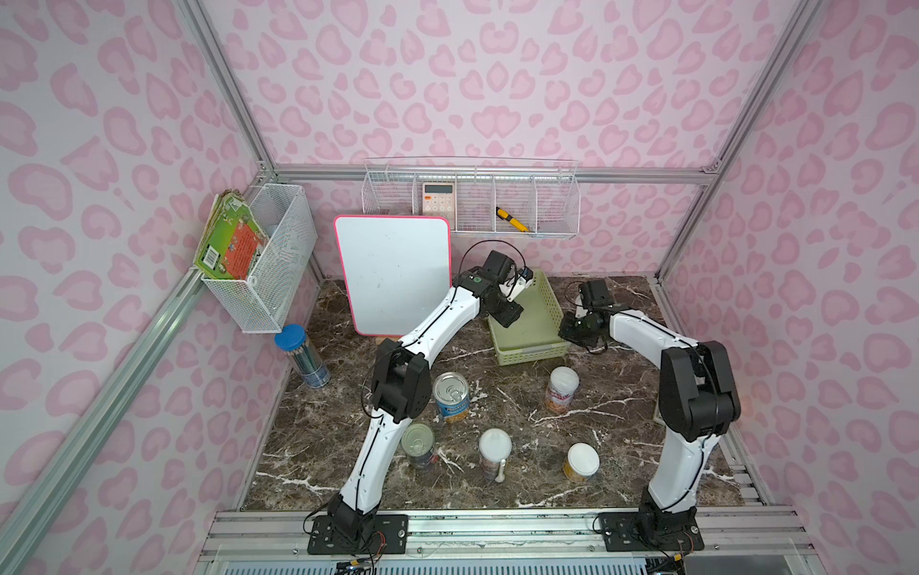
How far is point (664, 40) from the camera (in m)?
0.766
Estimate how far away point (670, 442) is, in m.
0.586
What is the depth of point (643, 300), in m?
1.165
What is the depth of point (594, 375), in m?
0.990
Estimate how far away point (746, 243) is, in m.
0.909
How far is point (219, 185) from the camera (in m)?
0.803
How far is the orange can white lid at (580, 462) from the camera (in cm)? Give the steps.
Endpoints: (562, 462), (599, 462)
Physical size ~ 8.0 cm
Size in pixels = 599 - 562 = 37 px
Focal length ~ 360 px
Distance = focal length * physical size / size in pixels = 360 * 8.0 / 37 = 77.8 cm
